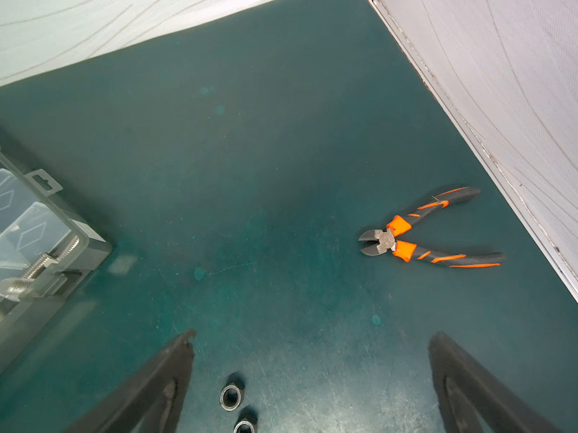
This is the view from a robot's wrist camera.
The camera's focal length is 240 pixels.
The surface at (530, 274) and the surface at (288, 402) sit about 30 centimetres from each other.
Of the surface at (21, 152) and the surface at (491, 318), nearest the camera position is the surface at (491, 318).
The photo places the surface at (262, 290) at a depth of 29 centimetres.
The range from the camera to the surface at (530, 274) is 26 centimetres.
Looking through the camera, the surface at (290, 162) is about 34 centimetres away.
